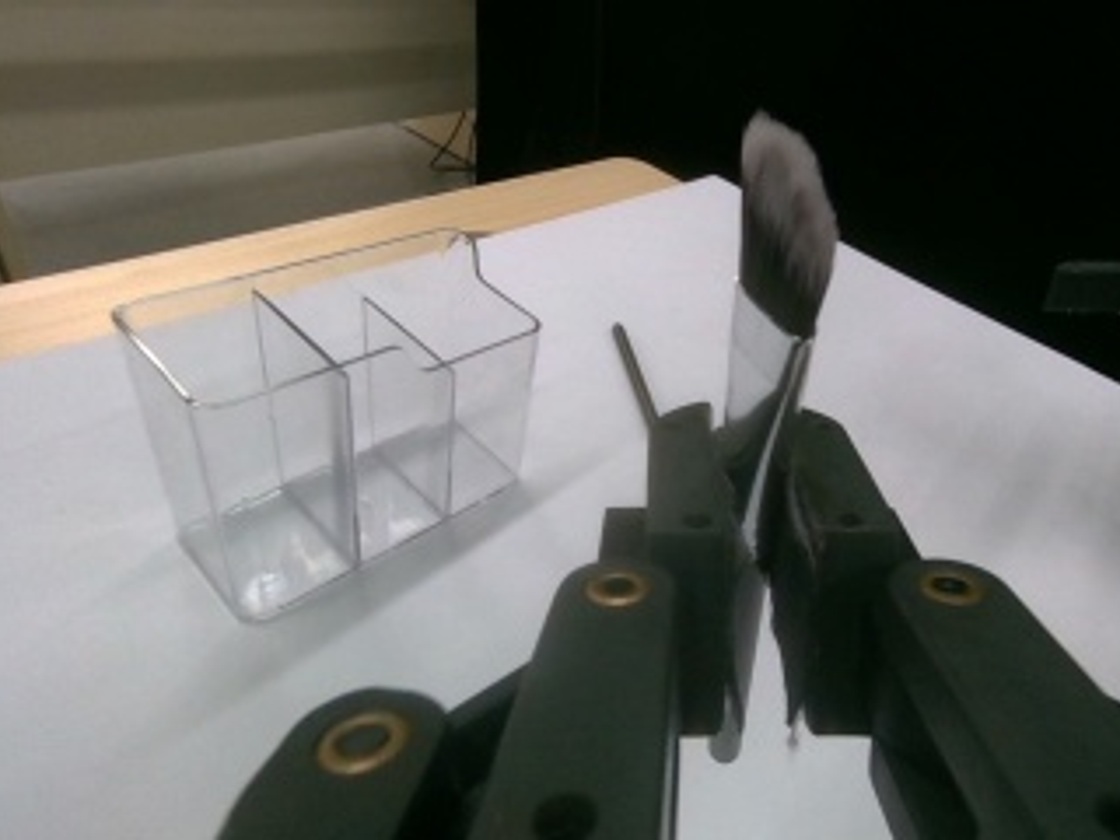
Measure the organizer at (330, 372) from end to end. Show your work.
Actual size ≈ 13.2 cm
Edge pixels: (162, 471), (534, 359)
Apparent size = sqrt((534 - 162)^2 + (471 - 359)^2) = 388 px
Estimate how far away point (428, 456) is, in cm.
28.8
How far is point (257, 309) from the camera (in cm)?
26.2
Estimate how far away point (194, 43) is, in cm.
130.6
